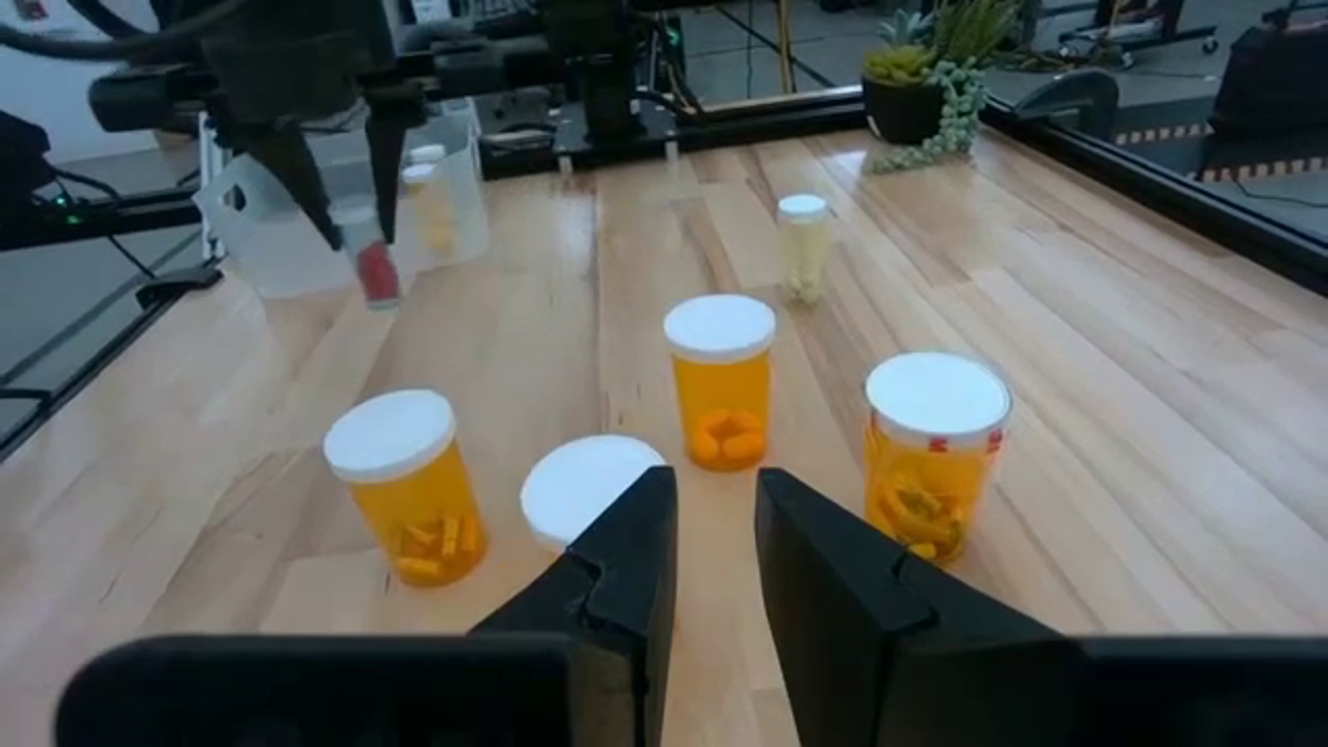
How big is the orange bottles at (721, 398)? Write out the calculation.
Physical span ≈ 7.7 cm
Opposite edges: (721, 295), (721, 469)
Span in pixels = 469 - 295 = 174 px
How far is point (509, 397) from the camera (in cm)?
36.7
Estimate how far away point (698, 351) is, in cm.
26.2
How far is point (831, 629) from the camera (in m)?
0.08
